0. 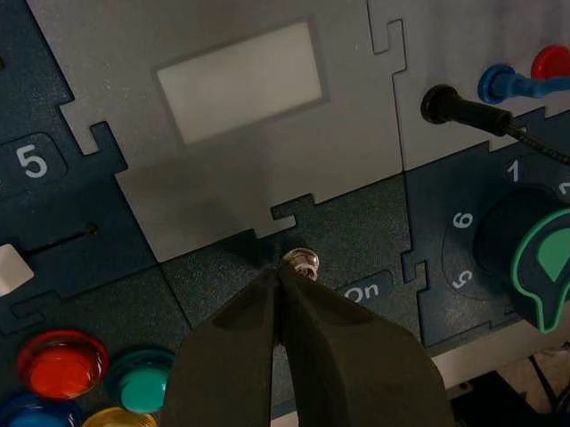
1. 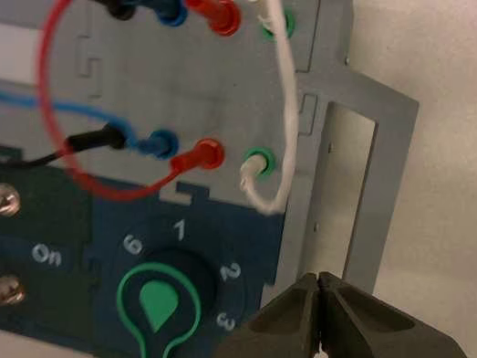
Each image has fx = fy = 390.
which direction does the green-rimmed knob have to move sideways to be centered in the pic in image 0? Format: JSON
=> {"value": "left"}
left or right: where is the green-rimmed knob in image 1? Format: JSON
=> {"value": "left"}
